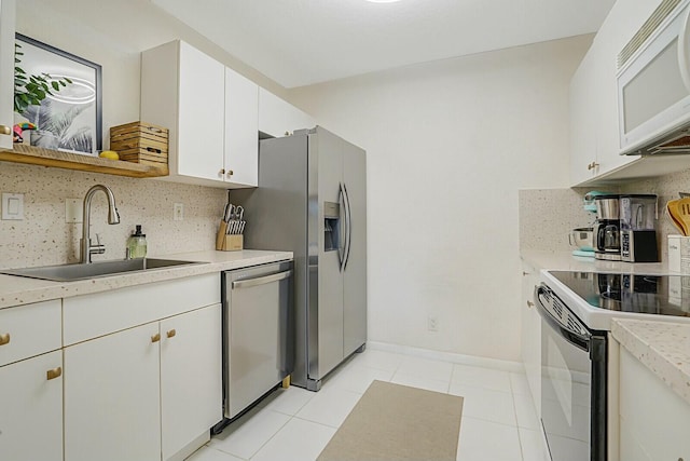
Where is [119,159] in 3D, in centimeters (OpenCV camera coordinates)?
(-120, -38, 176)

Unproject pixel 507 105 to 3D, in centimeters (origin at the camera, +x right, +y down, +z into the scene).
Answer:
(127, -98, 260)

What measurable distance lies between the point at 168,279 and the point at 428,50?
2421mm

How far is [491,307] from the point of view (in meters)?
2.65

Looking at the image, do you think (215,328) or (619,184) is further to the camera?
(619,184)

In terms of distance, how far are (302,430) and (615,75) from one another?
7.78 ft

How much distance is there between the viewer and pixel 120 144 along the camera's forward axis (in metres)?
1.77

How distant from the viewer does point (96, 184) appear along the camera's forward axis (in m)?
1.72

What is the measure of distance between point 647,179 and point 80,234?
10.5ft

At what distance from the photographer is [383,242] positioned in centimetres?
301

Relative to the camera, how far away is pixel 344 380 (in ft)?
7.97

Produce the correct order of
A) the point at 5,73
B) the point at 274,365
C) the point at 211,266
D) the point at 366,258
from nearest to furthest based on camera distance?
the point at 5,73 → the point at 211,266 → the point at 274,365 → the point at 366,258

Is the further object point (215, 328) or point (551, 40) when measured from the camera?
point (551, 40)

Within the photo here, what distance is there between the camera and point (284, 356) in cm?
219

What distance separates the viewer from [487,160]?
2.66 m

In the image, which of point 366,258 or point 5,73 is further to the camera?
point 366,258

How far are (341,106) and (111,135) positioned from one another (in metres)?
1.94

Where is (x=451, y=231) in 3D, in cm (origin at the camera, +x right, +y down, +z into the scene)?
(88, 1, 277)

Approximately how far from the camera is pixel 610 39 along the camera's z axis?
1616 millimetres

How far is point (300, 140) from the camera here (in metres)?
2.25

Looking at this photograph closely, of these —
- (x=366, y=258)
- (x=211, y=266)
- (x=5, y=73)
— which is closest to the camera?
(x=5, y=73)

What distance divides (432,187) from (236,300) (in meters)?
1.84

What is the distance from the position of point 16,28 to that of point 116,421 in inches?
69.0
